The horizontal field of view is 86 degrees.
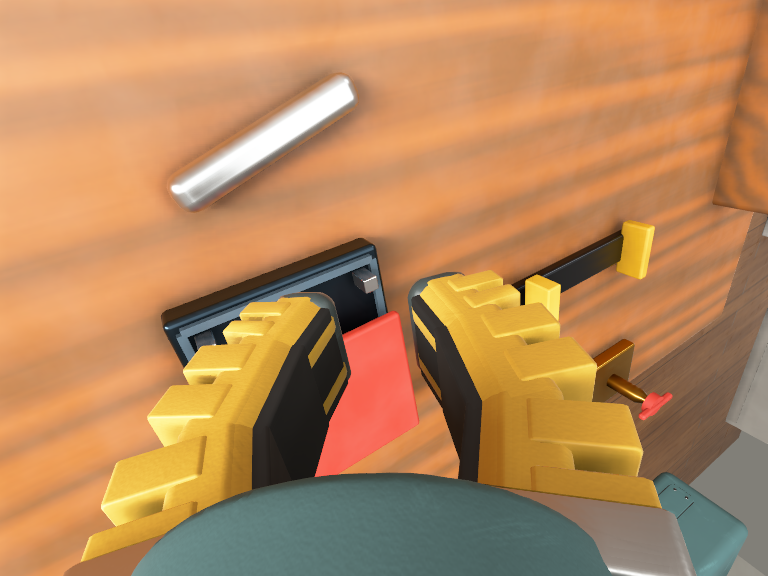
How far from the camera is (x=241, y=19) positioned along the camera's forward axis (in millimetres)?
211

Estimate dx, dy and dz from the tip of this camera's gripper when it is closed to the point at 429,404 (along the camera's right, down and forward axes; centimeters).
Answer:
(4.7, 9.8, 28.9)

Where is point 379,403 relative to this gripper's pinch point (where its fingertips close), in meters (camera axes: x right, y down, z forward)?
(-0.002, 0.067, 0.183)

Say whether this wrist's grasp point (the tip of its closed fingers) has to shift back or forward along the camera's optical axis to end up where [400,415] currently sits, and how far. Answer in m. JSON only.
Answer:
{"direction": "forward", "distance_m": 0.199}

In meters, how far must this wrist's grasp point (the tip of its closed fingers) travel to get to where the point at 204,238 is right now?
0.169

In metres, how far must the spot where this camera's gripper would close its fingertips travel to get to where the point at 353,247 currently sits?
0.168

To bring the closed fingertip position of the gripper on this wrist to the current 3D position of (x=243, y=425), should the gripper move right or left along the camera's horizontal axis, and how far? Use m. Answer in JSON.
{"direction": "left", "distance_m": 0.025}

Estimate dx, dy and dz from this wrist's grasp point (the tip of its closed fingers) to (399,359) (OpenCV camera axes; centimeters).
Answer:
(1.3, 3.4, 17.6)

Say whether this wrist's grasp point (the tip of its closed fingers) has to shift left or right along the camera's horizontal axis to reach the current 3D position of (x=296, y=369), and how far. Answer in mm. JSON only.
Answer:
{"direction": "left", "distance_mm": 18}

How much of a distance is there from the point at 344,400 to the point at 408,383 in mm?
53

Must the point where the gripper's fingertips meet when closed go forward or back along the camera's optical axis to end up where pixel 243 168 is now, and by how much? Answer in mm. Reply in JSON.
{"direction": "forward", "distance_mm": 101}

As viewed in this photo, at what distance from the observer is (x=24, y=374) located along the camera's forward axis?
0.727 ft

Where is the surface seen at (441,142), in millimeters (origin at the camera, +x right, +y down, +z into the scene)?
(42, -107, 300)

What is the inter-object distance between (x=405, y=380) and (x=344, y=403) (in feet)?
0.164

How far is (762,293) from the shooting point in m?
3.123

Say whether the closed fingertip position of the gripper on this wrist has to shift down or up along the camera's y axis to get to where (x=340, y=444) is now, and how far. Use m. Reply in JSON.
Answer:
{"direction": "down", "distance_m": 0.095}

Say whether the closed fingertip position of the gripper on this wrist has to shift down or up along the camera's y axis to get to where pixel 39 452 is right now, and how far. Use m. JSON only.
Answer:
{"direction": "down", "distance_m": 0.079}

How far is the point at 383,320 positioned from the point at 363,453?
112mm

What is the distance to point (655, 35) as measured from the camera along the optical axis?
0.373 meters

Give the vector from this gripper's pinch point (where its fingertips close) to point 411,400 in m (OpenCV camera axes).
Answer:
(0.023, 0.070, 0.199)
